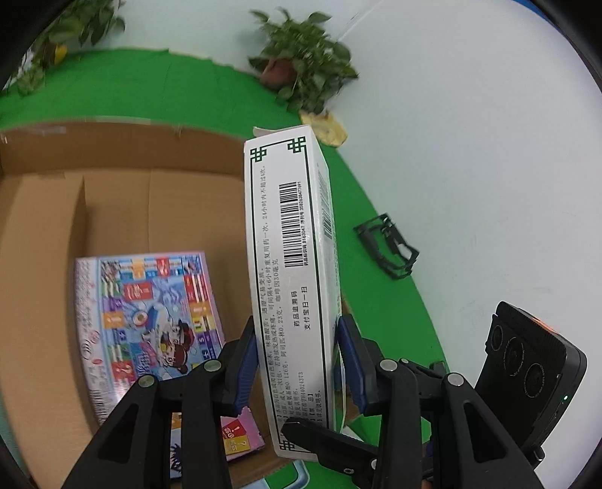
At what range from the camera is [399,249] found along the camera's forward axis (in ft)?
1.69

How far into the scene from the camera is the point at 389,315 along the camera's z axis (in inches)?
16.03

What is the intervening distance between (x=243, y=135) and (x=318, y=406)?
1.564 ft

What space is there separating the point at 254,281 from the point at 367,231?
1.369ft

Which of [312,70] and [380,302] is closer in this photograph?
[380,302]

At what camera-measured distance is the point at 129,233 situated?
19.6cm

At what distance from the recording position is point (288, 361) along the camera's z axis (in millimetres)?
99

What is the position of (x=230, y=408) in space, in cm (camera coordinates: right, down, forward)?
(-2.3, 4.8, 6.2)

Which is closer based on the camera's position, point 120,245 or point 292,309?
point 292,309

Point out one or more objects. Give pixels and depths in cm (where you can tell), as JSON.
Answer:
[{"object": "green cloth", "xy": [351, 263], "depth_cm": 41.1}, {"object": "open cardboard box", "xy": [158, 196], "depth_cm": 23.2}, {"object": "colourful board game box", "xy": [150, 338]}, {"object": "white medicine box", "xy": [294, 271], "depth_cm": 9.9}]

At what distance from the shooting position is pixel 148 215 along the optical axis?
217 mm

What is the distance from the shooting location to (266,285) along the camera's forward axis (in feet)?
0.34

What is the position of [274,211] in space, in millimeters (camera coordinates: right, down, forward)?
(-11, -22, 101)

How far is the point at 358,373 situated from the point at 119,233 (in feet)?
0.81

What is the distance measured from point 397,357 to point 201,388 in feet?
1.25

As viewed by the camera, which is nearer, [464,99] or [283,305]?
[283,305]

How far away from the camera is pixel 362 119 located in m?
0.61

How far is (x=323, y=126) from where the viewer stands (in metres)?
0.69
